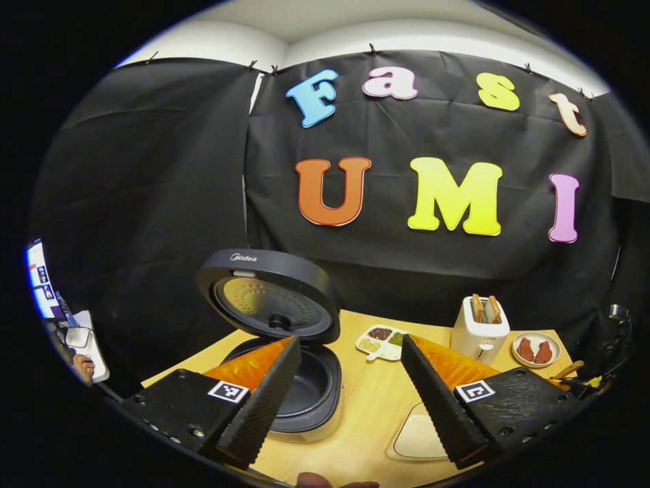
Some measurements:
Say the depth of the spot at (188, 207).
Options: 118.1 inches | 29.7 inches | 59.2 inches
29.7 inches
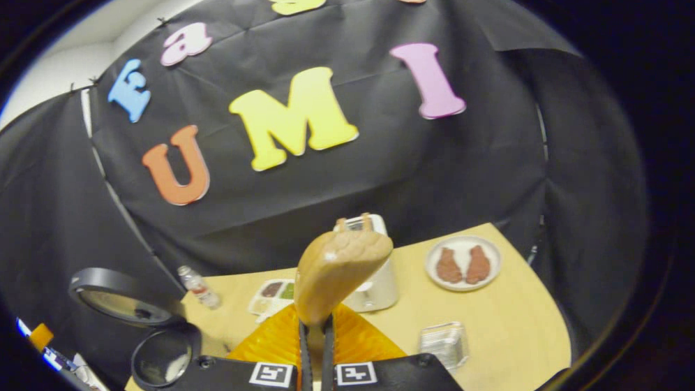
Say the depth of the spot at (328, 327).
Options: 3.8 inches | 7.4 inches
3.8 inches
